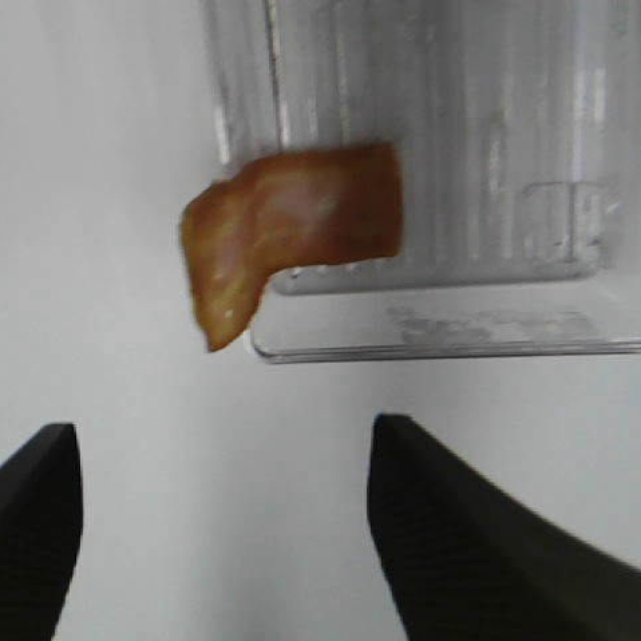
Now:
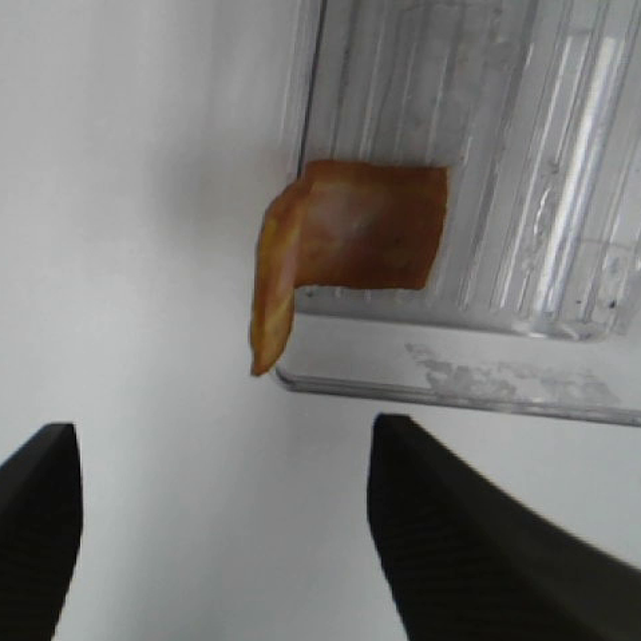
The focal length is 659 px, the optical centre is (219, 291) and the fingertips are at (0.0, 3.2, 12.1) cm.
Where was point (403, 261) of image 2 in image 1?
[371, 233]
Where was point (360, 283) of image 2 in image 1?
[336, 259]
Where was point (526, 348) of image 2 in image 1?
[512, 297]
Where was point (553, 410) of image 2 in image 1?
[526, 349]
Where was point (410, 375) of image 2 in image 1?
[387, 335]
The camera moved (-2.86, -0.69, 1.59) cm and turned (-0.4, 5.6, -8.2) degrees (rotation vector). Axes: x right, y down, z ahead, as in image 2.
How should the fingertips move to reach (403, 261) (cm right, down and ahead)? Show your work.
Match in image 1: (371, 233)
Lens distortion: small
Without the rotation = (371, 233) rotated by (0.4, -5.6, 8.2) degrees = (312, 247)
Disparity in x = 312 - 403 = -91 px
Pixels from centre = 312 - 219 = 93 px
Depth = (focal length · move right - pixels from centre · move ahead) / disparity = (659 · (-2.86) - 93 · 1.59) / (-91) = (-1884.74 - 147.87) / (-91) = -2032.61 / (-91) = 22.3 cm
Right of the camera = (x - centre x) · depth / focal length = (403 - 219) · 22.3 / 659 = 6.2 cm
Down from the camera = (y - centre y) · depth / focal length = (261 - 291) · 22.3 / 659 = -1.0 cm
Offset = (right, down, depth) - fingertips = (6.2, -1.0, 22.3) - (0.0, 3.2, 12.1) = (6.2, -4.2, 10.2) cm
Between the fingers? no
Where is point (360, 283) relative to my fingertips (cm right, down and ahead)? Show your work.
Match in image 1: (336, 259)
Lens distortion: small
Without the rotation = (336, 259) rotated by (0.4, -5.6, 8.2) degrees = (274, 267)
Disparity in x = 274 - 360 = -86 px
Pixels from centre = 274 - 219 = 55 px
Depth = (focal length · move right - pixels from centre · move ahead) / disparity = (659 · (-2.86) - 55 · 1.59) / (-86) = (-1884.74 - 87.45) / (-86) = -1972.19 / (-86) = 22.9 cm
Right of the camera = (x - centre x) · depth / focal length = (360 - 219) · 22.9 / 659 = 4.9 cm
Down from the camera = (y - centre y) · depth / focal length = (283 - 291) · 22.9 / 659 = -0.3 cm
Offset = (right, down, depth) - fingertips = (4.9, -0.3, 22.9) - (0.0, 3.2, 12.1) = (4.9, -3.5, 10.8) cm
Between the fingers? no
